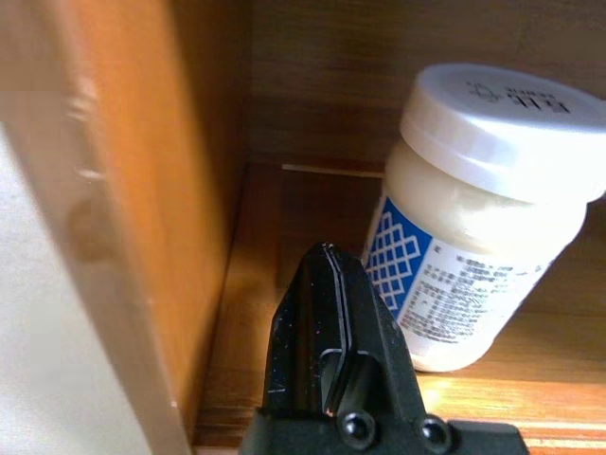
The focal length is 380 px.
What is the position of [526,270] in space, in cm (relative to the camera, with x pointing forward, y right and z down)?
(10.3, 6.2, 1.2)

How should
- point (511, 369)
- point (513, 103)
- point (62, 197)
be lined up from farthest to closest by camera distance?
point (511, 369) → point (513, 103) → point (62, 197)

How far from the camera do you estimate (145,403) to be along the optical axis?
8.5cm

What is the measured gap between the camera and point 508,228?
0.306 ft

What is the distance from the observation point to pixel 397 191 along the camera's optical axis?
10.9cm

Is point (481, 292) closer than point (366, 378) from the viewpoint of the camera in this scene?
No

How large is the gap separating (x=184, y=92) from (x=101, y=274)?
4.0cm

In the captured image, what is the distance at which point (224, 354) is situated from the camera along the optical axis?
0.12 m

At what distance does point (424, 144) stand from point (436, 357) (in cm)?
7.6

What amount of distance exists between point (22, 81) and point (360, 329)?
64mm

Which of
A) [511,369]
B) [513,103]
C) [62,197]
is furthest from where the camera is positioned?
[511,369]

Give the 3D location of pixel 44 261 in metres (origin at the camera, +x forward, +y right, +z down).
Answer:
(0.064, -0.045, 0.006)

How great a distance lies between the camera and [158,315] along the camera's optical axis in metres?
0.07

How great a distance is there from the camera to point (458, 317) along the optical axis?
4.59 inches

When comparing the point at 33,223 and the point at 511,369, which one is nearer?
the point at 33,223

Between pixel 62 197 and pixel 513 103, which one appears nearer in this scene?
pixel 62 197

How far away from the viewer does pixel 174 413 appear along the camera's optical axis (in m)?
0.09

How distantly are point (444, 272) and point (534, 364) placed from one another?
0.06 meters

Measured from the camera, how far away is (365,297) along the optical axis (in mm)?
78

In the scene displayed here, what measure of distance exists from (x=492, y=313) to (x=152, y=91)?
0.11 m

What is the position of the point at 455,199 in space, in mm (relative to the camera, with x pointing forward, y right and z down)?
(95, 39, -7)

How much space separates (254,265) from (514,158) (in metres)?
0.11

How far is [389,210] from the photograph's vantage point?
0.12 m
